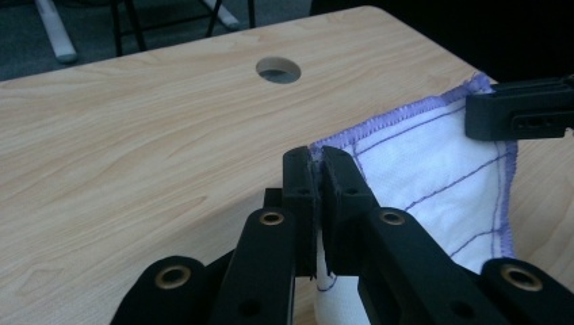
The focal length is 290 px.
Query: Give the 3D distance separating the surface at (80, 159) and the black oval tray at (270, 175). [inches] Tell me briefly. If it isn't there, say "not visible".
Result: not visible
